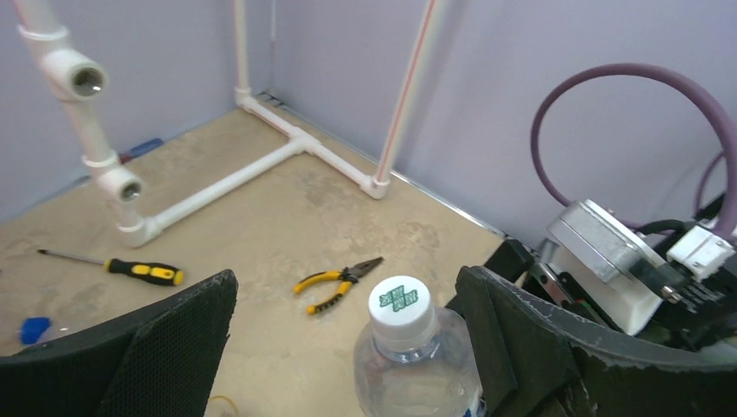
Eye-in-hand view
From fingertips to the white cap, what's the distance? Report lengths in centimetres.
3.7 cm
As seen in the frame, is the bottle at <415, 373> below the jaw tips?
yes
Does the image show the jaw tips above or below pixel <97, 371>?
above
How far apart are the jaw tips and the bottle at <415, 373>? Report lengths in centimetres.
6.7 cm
